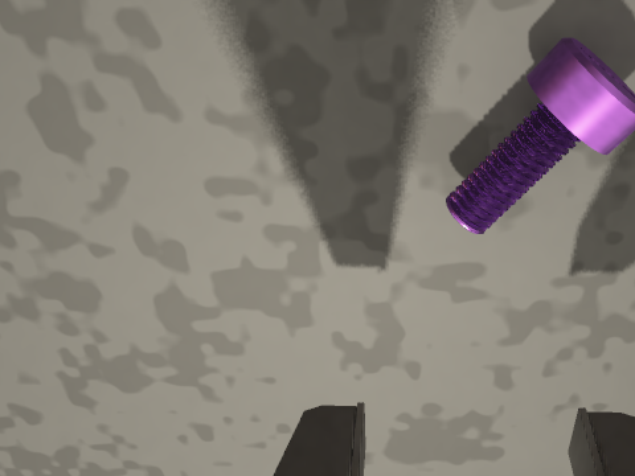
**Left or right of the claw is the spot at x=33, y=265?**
Left.

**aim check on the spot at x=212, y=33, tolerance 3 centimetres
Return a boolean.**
False

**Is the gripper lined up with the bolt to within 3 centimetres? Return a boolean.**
False

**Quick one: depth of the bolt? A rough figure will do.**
9 centimetres.

